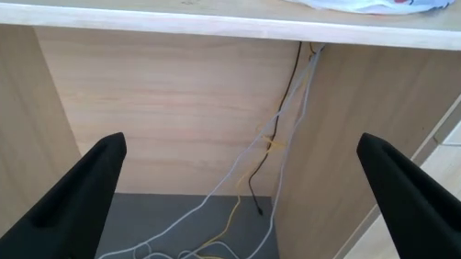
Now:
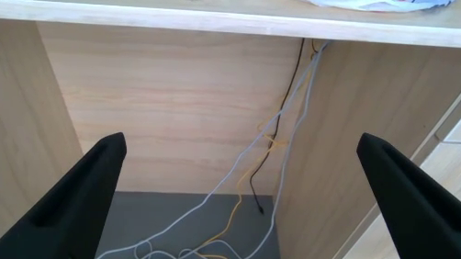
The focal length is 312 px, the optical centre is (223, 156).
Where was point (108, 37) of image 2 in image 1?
[106, 39]
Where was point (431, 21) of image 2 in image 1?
[429, 24]
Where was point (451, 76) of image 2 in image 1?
[449, 78]
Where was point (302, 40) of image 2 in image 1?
[300, 42]
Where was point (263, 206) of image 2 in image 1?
[262, 207]
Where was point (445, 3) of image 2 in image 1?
[444, 5]
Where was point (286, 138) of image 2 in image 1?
[284, 139]
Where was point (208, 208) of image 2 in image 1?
[206, 209]
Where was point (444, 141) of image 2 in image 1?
[443, 144]
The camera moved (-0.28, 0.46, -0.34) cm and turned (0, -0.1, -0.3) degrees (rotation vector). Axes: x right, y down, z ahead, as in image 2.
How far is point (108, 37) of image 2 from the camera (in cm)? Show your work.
In image 1: (106, 39)
Lens distortion: small
Corrected for the turn = (106, 39) rotated by (0, 0.1, 0.3) degrees = (107, 38)
Shift in x = 107 - 108 = -1 px, too small to triangulate
Depth ≈ 83.8 cm
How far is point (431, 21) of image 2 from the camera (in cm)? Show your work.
In image 1: (429, 24)
Lens distortion: small
Corrected for the turn = (429, 24) rotated by (0, 0.1, 0.3) degrees = (430, 25)
Shift in y = 25 - 21 = 4 px, too small to triangulate
Depth ≈ 29.6 cm
